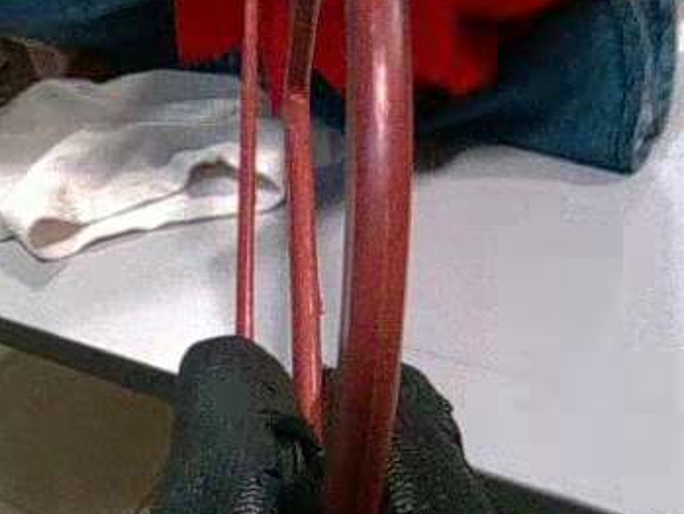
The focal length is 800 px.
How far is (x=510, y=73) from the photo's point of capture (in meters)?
0.346

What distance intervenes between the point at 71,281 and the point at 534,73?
0.674 feet

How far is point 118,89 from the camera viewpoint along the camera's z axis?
372mm

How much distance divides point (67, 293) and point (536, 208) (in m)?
0.184

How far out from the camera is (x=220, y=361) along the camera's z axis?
8.3 centimetres

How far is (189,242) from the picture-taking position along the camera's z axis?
0.313 meters

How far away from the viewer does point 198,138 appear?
0.353m

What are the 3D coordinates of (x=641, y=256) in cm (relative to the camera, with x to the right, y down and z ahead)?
(10.5, 0.0, 29.4)

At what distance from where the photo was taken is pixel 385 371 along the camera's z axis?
0.057 m

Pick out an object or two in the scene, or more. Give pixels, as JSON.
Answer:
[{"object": "red wire hanger", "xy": [375, 240]}]

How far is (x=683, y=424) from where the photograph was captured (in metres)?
0.232

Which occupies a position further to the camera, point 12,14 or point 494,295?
point 12,14

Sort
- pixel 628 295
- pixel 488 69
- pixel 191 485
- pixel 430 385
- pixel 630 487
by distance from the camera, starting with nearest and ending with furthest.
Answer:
pixel 191 485 < pixel 430 385 < pixel 630 487 < pixel 628 295 < pixel 488 69

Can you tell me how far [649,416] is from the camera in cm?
23.4

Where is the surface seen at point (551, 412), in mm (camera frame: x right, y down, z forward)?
(60, 46, 236)

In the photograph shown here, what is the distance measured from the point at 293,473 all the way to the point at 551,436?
7.04 inches

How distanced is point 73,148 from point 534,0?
199 mm

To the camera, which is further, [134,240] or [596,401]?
[134,240]
